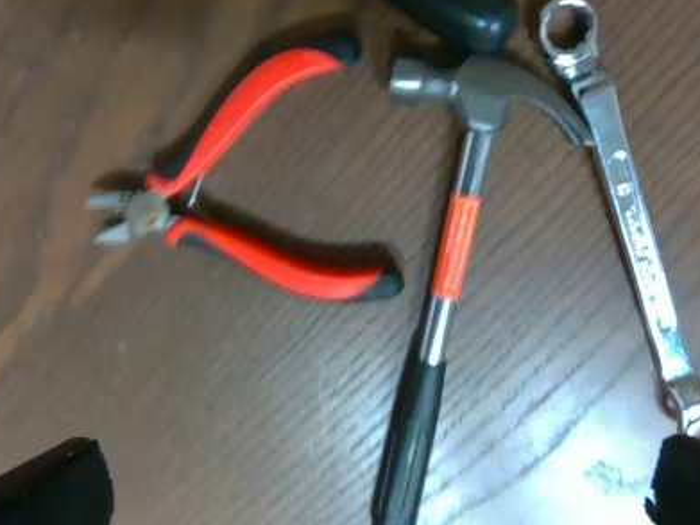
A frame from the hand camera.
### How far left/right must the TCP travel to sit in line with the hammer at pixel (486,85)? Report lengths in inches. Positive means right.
+1.4

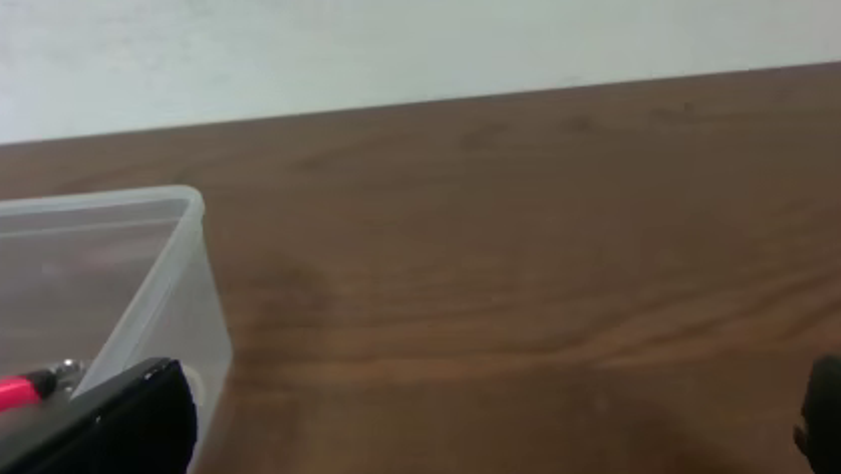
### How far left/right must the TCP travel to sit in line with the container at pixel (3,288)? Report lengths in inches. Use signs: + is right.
-9.8

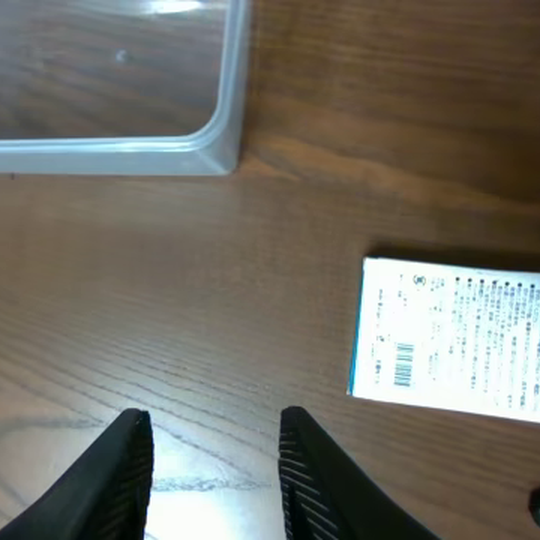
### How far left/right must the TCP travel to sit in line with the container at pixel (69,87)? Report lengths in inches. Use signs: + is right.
-3.8

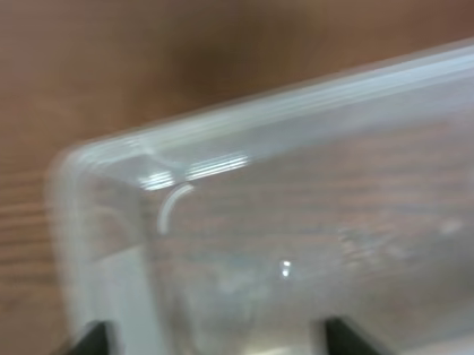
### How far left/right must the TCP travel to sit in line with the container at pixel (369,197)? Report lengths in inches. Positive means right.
+3.8

